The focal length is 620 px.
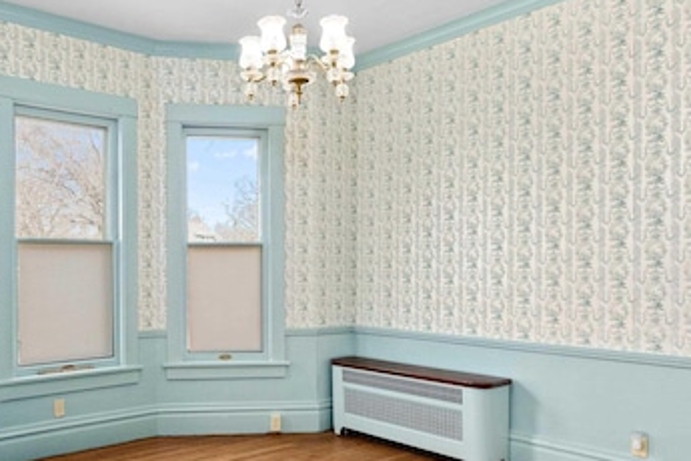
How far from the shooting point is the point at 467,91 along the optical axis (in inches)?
183

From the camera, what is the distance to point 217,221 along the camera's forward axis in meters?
4.78

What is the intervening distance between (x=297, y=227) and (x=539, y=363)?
6.45 feet

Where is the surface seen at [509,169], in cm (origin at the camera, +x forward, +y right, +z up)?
(441, 104, 38)

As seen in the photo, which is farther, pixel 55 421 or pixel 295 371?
pixel 295 371

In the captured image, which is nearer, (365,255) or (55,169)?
(55,169)

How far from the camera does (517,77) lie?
173 inches

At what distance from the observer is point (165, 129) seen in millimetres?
4607

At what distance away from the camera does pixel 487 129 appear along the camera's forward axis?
14.9 ft

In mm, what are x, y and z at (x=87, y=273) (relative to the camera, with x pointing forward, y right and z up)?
(4235, -1855, -304)

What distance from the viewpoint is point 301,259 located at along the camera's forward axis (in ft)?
16.3

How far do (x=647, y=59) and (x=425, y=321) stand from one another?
2122mm

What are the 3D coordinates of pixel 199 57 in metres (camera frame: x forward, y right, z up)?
(4.73, -1.12, 1.31)

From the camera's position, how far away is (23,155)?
3.95 meters

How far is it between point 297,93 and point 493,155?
2212 mm

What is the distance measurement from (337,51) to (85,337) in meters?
2.81

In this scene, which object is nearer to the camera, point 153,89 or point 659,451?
point 659,451

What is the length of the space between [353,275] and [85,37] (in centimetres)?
275

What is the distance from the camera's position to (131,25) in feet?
14.1

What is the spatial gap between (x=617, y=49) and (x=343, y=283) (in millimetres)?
2416

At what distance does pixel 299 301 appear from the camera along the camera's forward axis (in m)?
4.93
